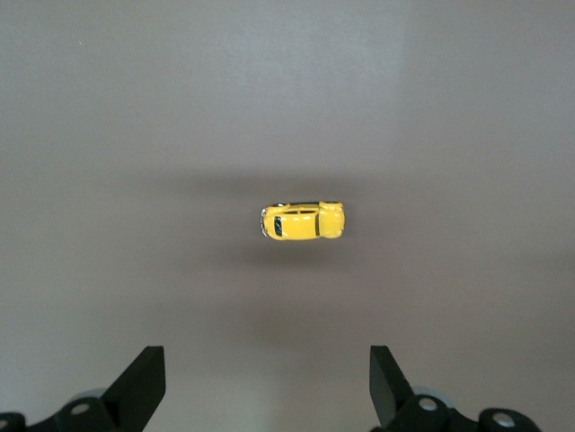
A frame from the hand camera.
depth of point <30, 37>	401 mm.
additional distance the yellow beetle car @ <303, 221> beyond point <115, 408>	324 mm.
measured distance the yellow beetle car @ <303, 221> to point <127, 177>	236 mm.
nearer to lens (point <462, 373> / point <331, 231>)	Point <331, 231>.
